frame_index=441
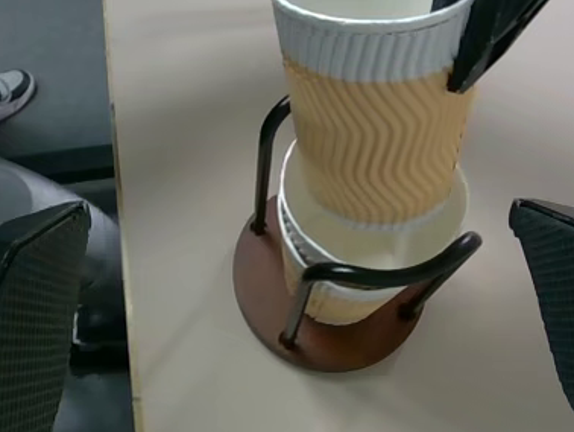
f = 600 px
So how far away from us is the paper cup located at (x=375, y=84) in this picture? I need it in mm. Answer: 166 mm
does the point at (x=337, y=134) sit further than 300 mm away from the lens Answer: No
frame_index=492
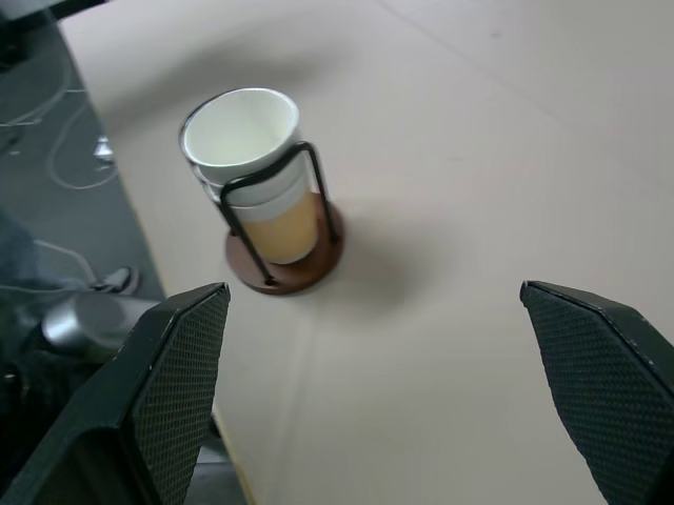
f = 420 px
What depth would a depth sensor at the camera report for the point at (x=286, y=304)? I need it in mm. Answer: 333 mm
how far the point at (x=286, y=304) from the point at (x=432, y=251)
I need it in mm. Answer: 127 mm
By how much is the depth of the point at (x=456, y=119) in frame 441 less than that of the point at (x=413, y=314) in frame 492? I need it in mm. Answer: 124 mm
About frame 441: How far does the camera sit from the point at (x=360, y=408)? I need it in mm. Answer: 314 mm
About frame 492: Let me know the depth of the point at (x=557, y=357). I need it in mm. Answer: 87 mm
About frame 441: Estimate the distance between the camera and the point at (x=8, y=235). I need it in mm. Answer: 79 mm
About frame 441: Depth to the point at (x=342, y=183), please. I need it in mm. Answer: 208 mm
